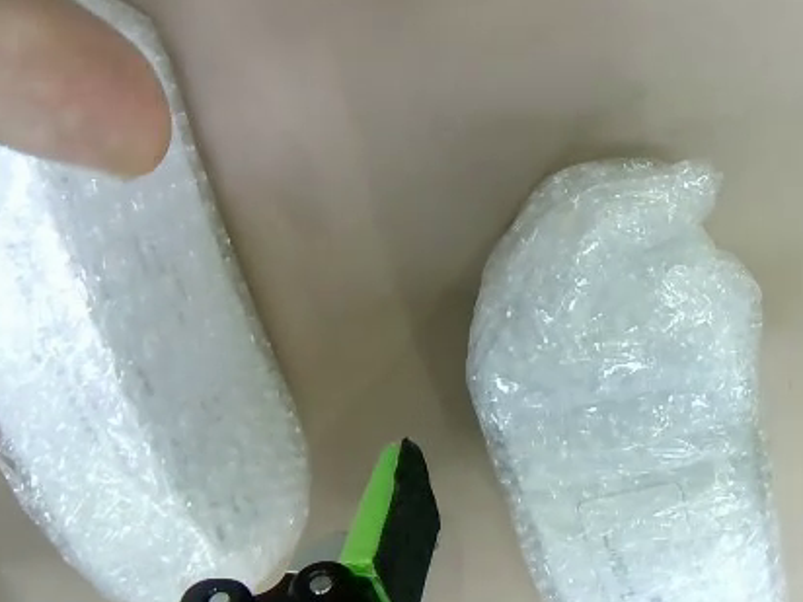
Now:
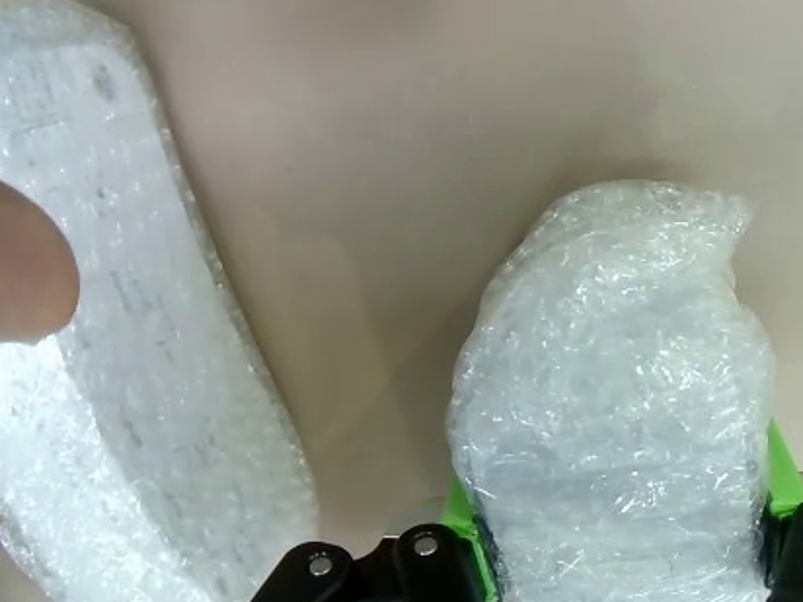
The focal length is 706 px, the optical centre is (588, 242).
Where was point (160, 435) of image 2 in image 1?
[171, 386]
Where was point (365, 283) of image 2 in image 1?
[363, 260]
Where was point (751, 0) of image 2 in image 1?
[720, 5]
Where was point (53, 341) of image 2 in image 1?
[81, 288]
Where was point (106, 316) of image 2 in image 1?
[127, 272]
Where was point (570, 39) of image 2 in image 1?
[555, 38]
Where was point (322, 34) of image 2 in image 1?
[331, 29]
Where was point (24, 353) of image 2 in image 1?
[52, 301]
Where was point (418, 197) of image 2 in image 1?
[414, 180]
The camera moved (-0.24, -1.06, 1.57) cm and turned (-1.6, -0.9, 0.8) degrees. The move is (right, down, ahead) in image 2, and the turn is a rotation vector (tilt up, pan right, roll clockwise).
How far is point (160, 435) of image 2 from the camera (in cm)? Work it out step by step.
Same point in image 1: (171, 386)
Lens distortion: too large to triangulate
Depth ~ 12.7 cm
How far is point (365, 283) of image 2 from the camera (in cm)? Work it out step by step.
Same point in image 1: (363, 260)
Lens distortion: too large to triangulate
Depth ~ 18.1 cm
